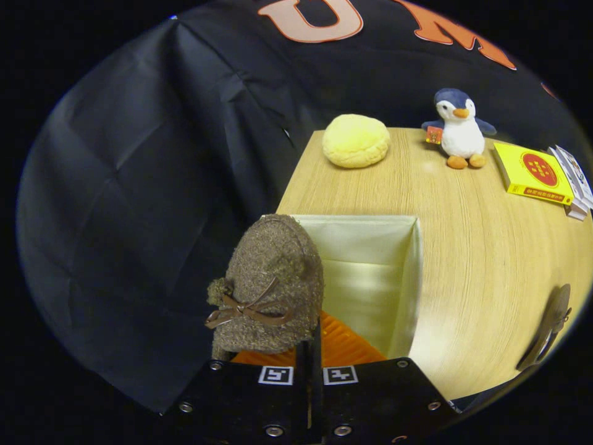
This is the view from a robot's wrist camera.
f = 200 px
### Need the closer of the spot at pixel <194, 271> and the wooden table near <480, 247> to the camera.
The wooden table near <480, 247>

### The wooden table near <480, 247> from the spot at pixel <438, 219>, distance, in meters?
0.11m

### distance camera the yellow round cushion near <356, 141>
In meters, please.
0.40m

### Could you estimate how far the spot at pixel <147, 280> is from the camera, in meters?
0.48m

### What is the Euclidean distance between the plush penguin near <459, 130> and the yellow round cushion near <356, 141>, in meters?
0.25m

